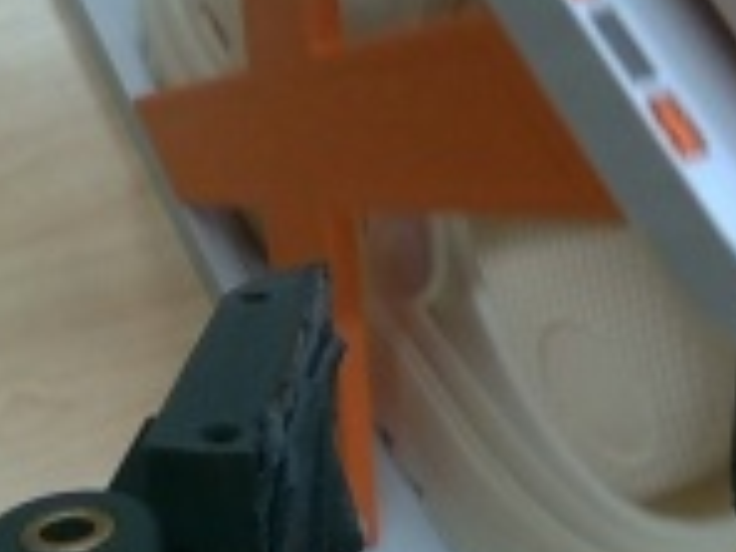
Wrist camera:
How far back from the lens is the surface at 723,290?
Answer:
Its depth is about 12.8 cm.
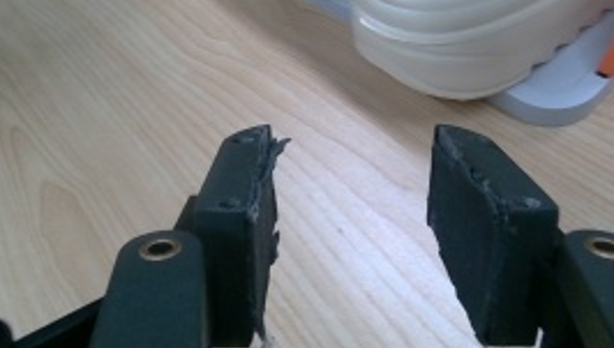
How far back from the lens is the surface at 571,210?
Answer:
Its depth is about 19.7 cm.
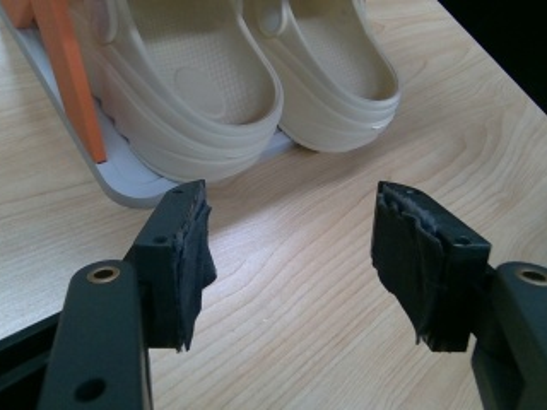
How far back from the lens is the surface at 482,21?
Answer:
Its depth is about 57.3 cm.
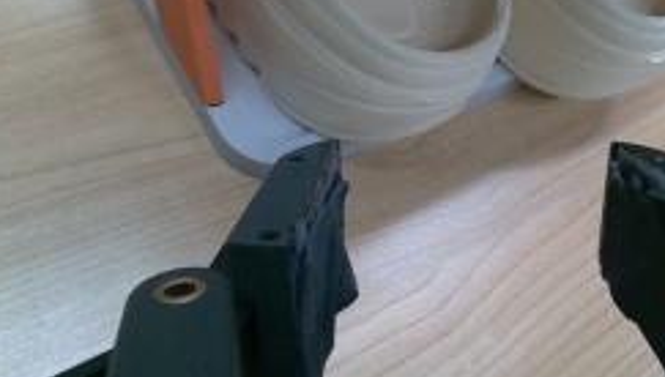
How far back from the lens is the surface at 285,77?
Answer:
Its depth is about 20.6 cm.
